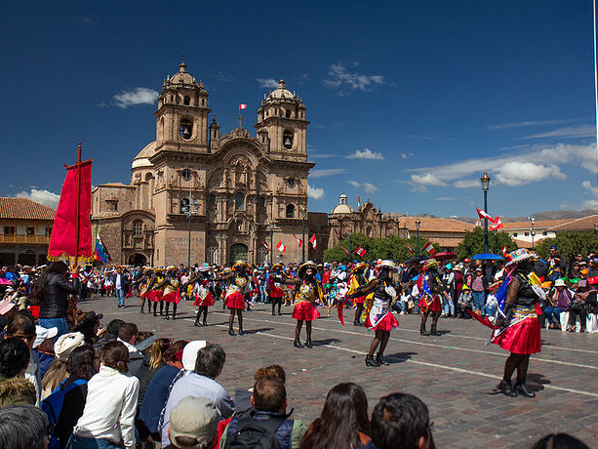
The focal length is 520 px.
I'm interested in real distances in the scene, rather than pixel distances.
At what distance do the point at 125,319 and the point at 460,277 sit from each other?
1220cm

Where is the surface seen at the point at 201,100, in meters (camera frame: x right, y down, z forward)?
(-10.10, -12.86, 53.24)

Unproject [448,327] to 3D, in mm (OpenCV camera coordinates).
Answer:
(4435, 3060, 15493)

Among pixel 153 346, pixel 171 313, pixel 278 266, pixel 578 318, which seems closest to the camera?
pixel 153 346

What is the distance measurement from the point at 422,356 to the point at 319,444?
746cm

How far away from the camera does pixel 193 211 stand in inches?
1978

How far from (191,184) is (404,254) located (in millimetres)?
26281

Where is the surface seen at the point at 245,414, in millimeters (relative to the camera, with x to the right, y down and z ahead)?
(-390, 1375, 3740)

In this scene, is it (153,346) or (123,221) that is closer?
(153,346)

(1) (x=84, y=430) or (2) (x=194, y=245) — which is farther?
(2) (x=194, y=245)

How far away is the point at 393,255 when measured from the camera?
6138cm

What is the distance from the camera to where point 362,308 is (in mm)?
16678

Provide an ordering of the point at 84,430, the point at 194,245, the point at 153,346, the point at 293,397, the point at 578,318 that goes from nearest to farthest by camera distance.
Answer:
the point at 84,430 → the point at 153,346 → the point at 293,397 → the point at 578,318 → the point at 194,245

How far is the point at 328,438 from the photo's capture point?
336cm

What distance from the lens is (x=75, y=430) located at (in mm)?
4219

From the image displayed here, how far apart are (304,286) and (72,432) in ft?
26.4

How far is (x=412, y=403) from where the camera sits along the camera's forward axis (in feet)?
9.73

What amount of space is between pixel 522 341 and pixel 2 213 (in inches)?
2322

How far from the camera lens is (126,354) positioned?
4609mm

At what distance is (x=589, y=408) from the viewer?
260 inches

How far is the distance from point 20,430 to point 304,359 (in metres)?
7.64

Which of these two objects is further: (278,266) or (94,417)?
(278,266)

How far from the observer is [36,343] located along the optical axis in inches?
269
